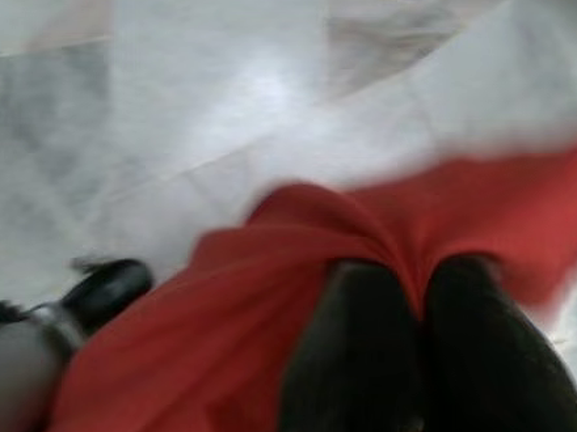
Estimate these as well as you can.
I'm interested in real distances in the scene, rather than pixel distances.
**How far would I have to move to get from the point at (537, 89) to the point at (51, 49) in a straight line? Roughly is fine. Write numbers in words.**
Twenty-seven inches

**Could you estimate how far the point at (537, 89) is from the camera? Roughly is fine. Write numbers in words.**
Thirty inches

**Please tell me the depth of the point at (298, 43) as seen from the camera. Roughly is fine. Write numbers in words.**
Twenty-eight inches

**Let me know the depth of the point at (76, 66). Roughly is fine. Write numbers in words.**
Twenty-eight inches

